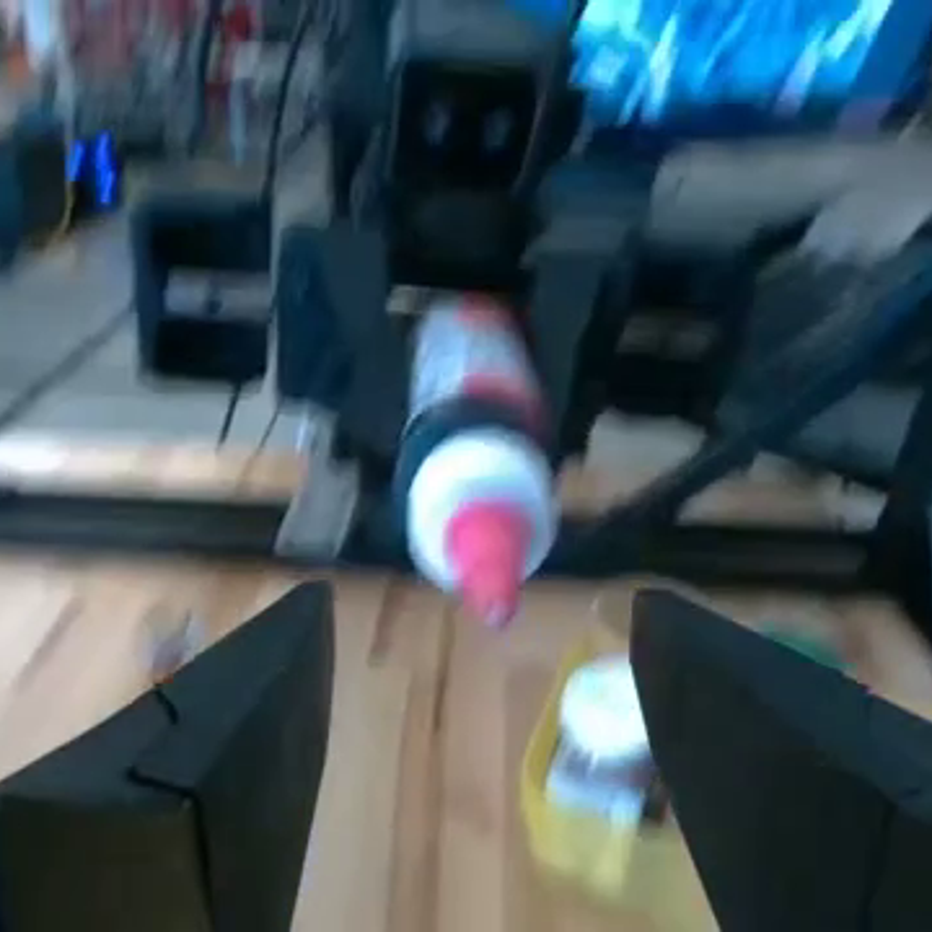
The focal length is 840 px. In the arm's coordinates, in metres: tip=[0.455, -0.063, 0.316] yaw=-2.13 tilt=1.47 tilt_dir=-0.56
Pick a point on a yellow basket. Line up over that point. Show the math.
Yellow basket: pixel (627, 863)
Where the gripper would land: below the image
Gap right in the image ≈ 0.096 m
Gap up in the image ≈ 0.170 m
Image right, in the arm's axes = (cos(yaw), sin(yaw)) = (cos(-2.13), sin(-2.13)) = (-0.531, -0.848)
Image up, in the arm's axes = (-sin(yaw), cos(yaw)) = (0.848, -0.531)
Move = gap right × image right + gap up × image up = 0.096 × (-0.531, -0.848) + 0.170 × (0.848, -0.531) = (0.093, -0.172) m
Target = tip + move = (0.455, -0.063) + (0.093, -0.172) = (0.548, -0.235) m
Length of the move = √(0.093² + (-0.172)²) = 0.196 m
Lined up before the move (within 0.02 m)? 0.196 ≥ 0.02, so no
